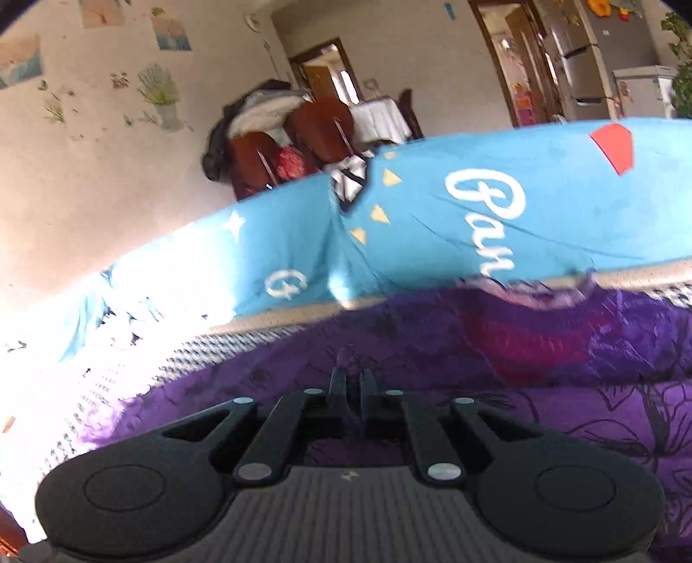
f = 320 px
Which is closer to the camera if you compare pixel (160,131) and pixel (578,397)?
Pixel (578,397)
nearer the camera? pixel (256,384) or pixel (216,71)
Pixel (256,384)
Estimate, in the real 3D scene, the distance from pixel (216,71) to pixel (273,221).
Roughly 81.8 inches
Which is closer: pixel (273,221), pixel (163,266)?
Pixel (273,221)
